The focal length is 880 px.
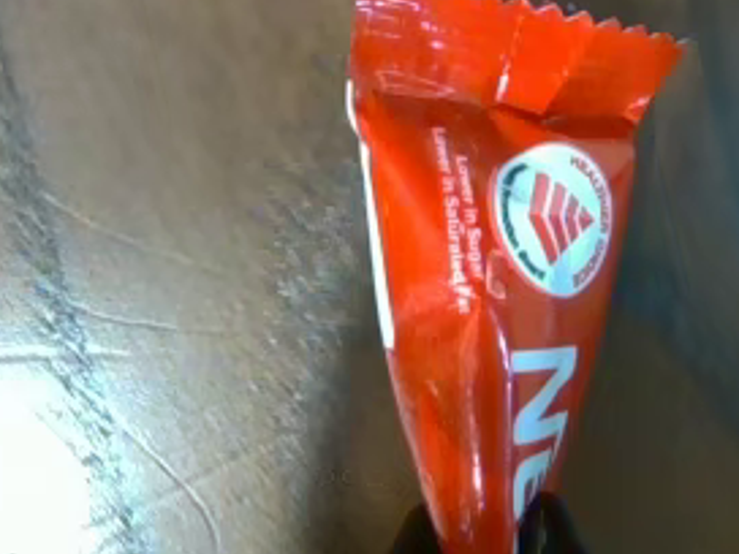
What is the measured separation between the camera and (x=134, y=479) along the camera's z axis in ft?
0.338

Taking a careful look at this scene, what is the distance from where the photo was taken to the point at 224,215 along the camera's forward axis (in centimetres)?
9.9

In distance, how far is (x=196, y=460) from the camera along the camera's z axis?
0.103 meters

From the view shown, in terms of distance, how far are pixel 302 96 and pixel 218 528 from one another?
5.0 cm

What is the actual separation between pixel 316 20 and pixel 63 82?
28 millimetres

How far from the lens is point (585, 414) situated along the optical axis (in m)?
0.102

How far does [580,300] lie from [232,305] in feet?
0.130

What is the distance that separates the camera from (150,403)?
0.335ft

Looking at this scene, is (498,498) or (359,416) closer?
(498,498)

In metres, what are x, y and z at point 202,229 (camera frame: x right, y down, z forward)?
(-0.018, -0.005, 0.099)

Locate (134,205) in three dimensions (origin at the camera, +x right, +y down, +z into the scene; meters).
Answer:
(-0.025, -0.008, 0.099)

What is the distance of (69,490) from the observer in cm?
10.3

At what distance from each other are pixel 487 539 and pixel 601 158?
0.121 feet

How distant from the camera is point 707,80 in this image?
3.82 inches

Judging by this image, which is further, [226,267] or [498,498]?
[226,267]

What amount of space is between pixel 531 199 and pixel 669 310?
1.20 inches

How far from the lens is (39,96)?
0.098m

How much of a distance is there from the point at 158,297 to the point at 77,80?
2.5cm

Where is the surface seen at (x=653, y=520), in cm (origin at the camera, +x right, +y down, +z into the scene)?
(3.4, 2.9, 10.3)

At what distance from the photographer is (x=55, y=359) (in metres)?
0.101

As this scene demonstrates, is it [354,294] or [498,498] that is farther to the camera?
[354,294]
